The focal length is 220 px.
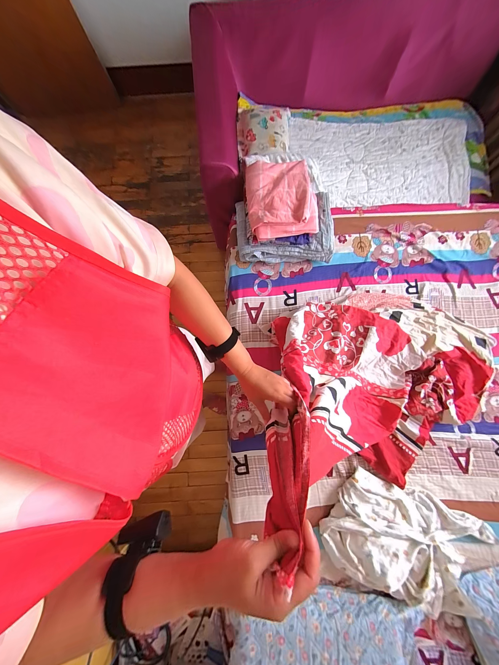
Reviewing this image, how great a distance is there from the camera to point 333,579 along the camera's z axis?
2.652 feet

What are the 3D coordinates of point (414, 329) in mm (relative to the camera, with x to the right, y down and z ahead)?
(706, -12, 936)

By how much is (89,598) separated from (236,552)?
0.580 ft

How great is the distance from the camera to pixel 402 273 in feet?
3.365

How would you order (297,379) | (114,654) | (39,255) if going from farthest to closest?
(114,654) → (297,379) → (39,255)

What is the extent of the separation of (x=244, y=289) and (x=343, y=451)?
746mm

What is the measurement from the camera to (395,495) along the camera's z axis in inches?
32.70

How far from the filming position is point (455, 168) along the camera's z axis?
119.6cm

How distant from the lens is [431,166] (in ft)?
3.919

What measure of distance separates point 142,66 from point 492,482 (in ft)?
9.921

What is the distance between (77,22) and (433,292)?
8.331ft

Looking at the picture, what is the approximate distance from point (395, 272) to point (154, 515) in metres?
1.222

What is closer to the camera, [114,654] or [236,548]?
[236,548]

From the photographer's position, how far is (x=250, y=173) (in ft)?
3.070

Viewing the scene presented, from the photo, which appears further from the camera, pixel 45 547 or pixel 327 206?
pixel 327 206

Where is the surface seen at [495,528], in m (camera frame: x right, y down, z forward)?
(0.936, 0.744, 0.831)

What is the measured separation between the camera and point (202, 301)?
1.275 feet

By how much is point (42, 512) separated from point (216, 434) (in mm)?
1249

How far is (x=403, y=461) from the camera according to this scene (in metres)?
0.876

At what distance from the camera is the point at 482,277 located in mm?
1022

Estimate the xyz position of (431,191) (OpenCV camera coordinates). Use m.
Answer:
(1.000, -0.772, 1.198)

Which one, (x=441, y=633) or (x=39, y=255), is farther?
(x=441, y=633)

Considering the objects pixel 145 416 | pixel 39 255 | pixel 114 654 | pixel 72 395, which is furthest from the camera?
pixel 114 654
